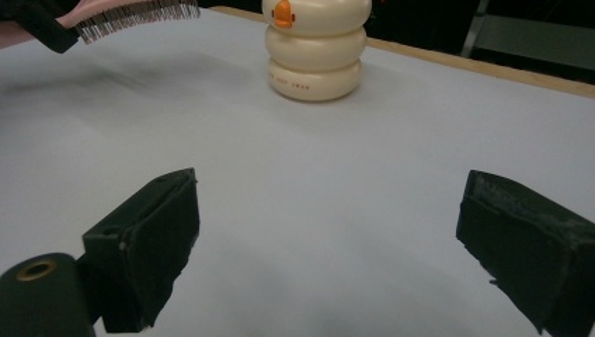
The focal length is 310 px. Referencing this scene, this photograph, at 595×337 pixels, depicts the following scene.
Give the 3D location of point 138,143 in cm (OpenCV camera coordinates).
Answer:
(-13.7, -2.1, 26.2)

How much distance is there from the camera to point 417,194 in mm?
214

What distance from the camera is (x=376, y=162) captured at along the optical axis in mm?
240

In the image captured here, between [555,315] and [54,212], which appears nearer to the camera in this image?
[555,315]

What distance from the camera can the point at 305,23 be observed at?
0.848 ft

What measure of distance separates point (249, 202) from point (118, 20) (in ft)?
0.766

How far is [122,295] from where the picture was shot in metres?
0.061

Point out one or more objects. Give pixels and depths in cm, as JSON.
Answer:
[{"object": "pink brush", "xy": [132, 14], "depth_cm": 29.5}, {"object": "cream ribbed container", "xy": [316, 54], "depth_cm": 27.5}, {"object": "pale counter", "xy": [316, 183], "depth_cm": 22.3}]

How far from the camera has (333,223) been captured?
0.195 m

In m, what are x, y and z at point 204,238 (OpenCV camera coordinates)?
(-0.057, 0.043, 0.188)

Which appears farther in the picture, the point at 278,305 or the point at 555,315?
the point at 278,305

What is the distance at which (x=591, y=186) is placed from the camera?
0.708ft

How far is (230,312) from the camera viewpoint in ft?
0.502

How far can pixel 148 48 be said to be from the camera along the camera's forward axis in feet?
1.437

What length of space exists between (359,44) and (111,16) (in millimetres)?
239

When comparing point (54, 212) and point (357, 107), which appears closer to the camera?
point (54, 212)

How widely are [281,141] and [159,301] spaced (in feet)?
0.668

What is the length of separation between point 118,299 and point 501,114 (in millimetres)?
337
